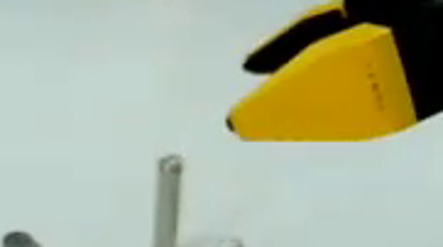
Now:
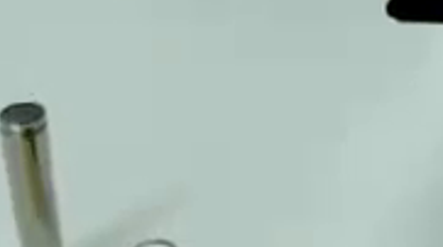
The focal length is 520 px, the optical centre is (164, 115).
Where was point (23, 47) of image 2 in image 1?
[123, 112]
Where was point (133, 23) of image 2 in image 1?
[204, 99]
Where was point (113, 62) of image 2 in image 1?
[192, 129]
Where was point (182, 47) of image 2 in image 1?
hidden
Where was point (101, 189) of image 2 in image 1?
[192, 213]
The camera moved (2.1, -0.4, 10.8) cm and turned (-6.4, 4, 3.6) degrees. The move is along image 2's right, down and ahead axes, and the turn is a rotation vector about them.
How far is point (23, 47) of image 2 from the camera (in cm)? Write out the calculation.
Match in image 1: (123, 112)
Lens distortion: too large to triangulate
Depth by eye ≈ 29.5 cm
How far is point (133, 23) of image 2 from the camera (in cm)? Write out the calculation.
Match in image 1: (204, 99)
Lens distortion: small
With the camera's turn undone = (204, 99) rotated by (6.4, -4, -3.6) degrees = (165, 39)
Shift in x = 165 - 133 = 32 px
Pixels from centre = 165 - 164 = 1 px
Depth = (focal length · move right - pixels from centre · move ahead) / shift = (520 · 2.1 - 1 · 10.8) / 32 = (1092 - 10.8) / 32 = 1081.2 / 32 = 33.8 cm
